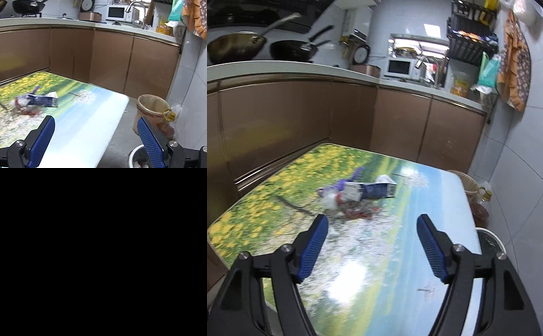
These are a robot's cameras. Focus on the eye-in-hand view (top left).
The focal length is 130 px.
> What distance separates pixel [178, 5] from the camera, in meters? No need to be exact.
About 0.72 m
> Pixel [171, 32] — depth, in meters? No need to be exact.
About 1.37 m
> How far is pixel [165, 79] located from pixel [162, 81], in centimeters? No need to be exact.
About 4 cm
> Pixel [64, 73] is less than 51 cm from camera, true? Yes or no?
No
